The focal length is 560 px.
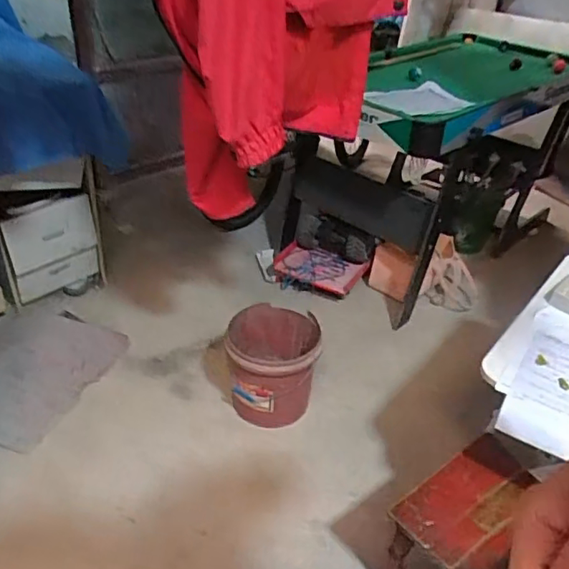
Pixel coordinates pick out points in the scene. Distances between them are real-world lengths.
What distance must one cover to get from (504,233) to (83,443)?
212.6 cm

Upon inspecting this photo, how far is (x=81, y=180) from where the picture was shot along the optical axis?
184.9cm

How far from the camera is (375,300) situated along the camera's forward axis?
2.24 meters

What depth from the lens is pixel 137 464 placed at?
57.14 inches

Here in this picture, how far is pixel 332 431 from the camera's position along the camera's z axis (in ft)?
5.37

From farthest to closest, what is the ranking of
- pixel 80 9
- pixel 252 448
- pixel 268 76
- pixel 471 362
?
pixel 80 9
pixel 471 362
pixel 252 448
pixel 268 76

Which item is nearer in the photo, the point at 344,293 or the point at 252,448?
the point at 252,448

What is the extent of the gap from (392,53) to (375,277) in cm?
104.3

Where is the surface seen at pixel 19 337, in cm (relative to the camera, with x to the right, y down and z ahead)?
(-88.5, 17.6, 186.7)

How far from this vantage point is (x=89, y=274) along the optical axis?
2052 mm

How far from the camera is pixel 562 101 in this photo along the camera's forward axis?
2329 millimetres

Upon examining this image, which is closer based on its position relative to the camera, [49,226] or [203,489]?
[203,489]

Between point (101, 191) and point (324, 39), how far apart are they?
1619 millimetres

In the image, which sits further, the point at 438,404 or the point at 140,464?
the point at 438,404

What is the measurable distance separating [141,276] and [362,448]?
116.3cm

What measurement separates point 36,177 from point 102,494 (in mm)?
976

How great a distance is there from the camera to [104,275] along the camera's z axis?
2.12m

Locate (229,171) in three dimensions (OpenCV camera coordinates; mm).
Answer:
(-109, -224, 1110)

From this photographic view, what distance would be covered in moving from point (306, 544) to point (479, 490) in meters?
0.46

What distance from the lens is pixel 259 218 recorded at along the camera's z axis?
2.52 m

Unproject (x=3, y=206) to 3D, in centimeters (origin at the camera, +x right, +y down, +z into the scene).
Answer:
(-83.1, -23.3, 165.6)

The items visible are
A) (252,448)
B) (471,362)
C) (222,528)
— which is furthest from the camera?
(471,362)

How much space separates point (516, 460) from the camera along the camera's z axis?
1.19 m
